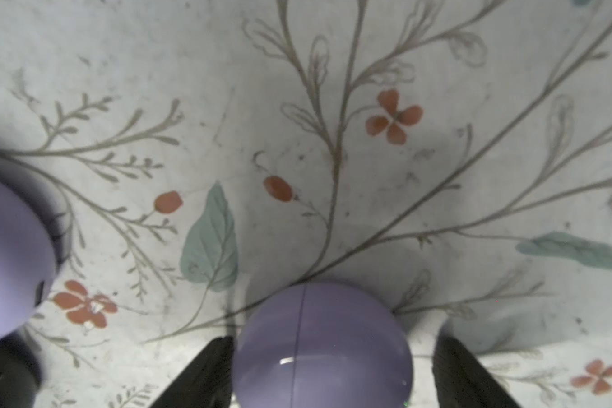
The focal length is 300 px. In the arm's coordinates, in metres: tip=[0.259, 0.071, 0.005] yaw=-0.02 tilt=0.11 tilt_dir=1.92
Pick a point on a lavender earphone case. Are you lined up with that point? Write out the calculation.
Lavender earphone case: pixel (322, 365)
Spot straight below the gripper: (339, 354)
Error right in the picture ~ -0.004 m
Error up in the picture ~ 0.016 m, ignoring height (the point only appears below the landing spot because of the viewpoint)
Picture right, in the arm's axes = (cos(yaw), sin(yaw)) = (cos(-0.02), sin(-0.02)) = (1.000, -0.020)
Picture up, in the arm's axes = (-sin(yaw), cos(yaw)) = (0.020, 1.000)
Move = error right * picture right + error up * picture up = -0.004 * (1.000, -0.020) + 0.016 * (0.020, 1.000) = (-0.004, 0.016) m
New position = tip + move = (0.259, 0.071) + (-0.004, 0.016) = (0.255, 0.087) m
Length of the move = sqrt((-0.004)**2 + 0.016**2) = 0.016 m
Lined up (within 0.02 m)? 0.016 < 0.02, so yes
